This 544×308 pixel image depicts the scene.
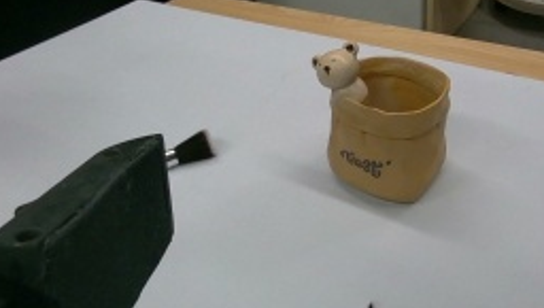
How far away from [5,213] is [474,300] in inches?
13.25

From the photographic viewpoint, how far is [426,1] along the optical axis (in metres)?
1.505

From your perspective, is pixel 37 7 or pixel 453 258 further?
pixel 37 7

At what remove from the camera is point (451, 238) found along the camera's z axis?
0.918 ft

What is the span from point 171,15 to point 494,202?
1.693 feet

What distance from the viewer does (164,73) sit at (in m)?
0.520

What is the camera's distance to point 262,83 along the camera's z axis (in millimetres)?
468

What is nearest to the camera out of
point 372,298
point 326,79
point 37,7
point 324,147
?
point 372,298

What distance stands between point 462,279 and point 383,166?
3.21 inches

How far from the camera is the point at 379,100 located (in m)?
0.330

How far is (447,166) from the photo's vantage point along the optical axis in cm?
33.0

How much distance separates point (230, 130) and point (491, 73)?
0.253 meters

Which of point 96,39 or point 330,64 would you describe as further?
point 96,39

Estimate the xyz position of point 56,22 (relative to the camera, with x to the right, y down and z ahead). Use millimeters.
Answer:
(-635, -396, 1449)

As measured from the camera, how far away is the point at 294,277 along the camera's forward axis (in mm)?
282

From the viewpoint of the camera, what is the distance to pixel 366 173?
30.3 cm

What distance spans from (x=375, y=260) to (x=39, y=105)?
39.1 cm

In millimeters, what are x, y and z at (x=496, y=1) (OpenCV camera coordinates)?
(1014, -693, 1935)

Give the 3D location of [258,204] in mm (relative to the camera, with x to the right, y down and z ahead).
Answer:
(-8, 36, 336)

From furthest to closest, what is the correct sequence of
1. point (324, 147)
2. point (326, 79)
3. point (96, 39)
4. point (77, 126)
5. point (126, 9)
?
1. point (126, 9)
2. point (96, 39)
3. point (77, 126)
4. point (324, 147)
5. point (326, 79)

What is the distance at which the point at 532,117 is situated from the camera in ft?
1.164

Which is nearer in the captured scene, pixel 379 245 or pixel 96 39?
pixel 379 245
